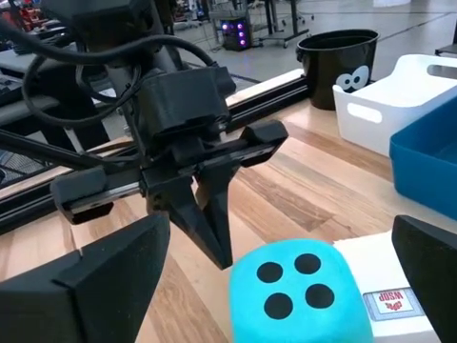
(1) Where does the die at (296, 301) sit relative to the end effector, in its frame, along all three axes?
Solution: Right: 0.6 in, down: 3.1 in, forward: 1.9 in
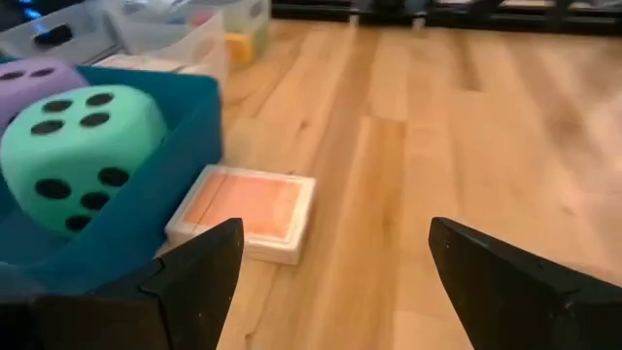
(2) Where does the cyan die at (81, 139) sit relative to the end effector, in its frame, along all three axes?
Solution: Left: 5.6 in, up: 0.6 in, forward: 3.0 in
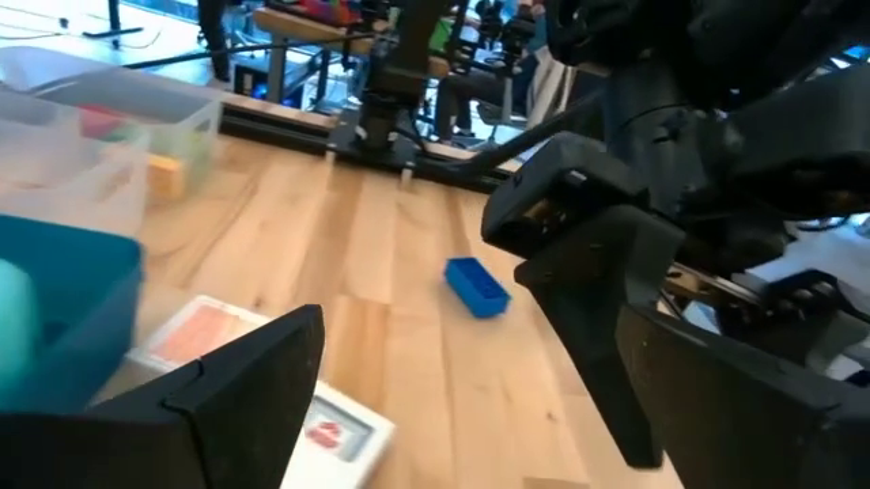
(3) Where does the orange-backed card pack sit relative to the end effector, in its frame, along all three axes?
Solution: Left: 2.4 in, down: 4.8 in, forward: 3.7 in
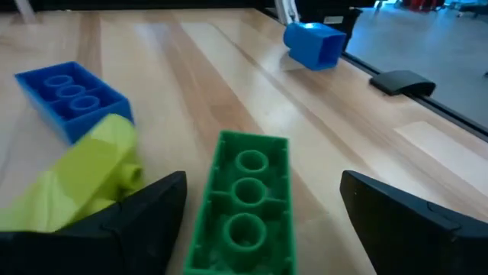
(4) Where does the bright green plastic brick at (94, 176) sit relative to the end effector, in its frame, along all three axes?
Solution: Left: 2.2 in, up: 0.7 in, back: 1.1 in
